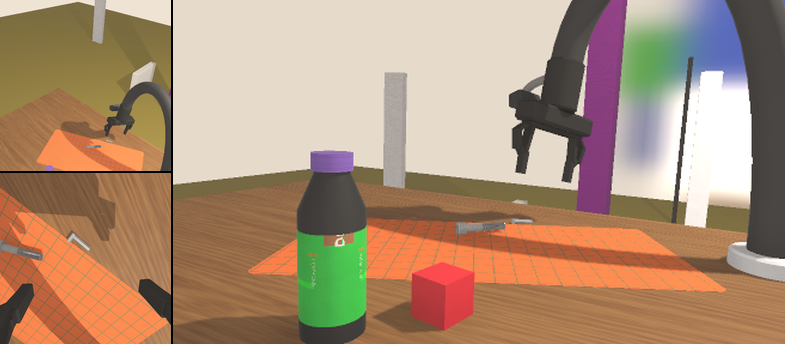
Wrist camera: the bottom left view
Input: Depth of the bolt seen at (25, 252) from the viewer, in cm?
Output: 19.0 cm.
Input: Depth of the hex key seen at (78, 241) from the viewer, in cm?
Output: 18.5 cm.
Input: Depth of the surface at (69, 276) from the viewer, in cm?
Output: 21.0 cm.
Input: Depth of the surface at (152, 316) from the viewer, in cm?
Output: 21.7 cm.
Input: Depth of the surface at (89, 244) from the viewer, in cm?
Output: 19.1 cm.
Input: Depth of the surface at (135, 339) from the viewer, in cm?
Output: 23.4 cm.
